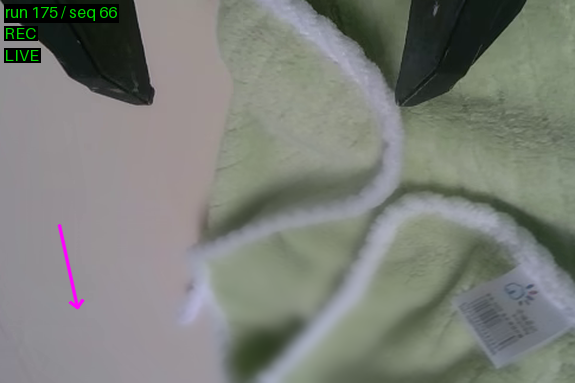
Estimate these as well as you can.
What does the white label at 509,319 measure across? 23 mm
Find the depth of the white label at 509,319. The white label at 509,319 sits about 142 mm away.
